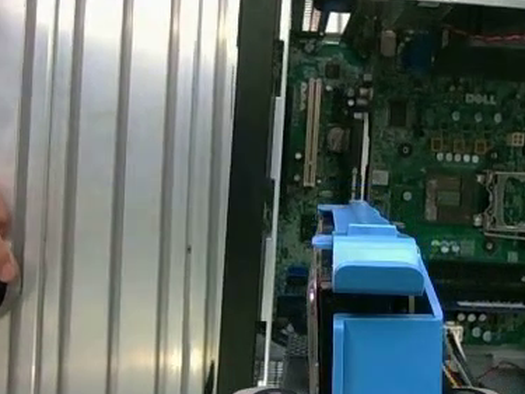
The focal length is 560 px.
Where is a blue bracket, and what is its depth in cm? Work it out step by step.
Location: (388, 355)
Endpoints: (334, 335), (443, 326)
Span in pixels = √((443 − 334)² + (335 − 326)²) = 109 px
Actual span ≈ 2.2 cm
Depth = focal length × actual span ÷ span in pixels = 560 × 2.2 ÷ 109 = 11.3 cm
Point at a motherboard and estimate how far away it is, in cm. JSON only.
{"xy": [450, 152], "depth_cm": 46.0}
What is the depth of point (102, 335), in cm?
45.7
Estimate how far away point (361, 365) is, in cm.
10.9
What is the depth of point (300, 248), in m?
0.449
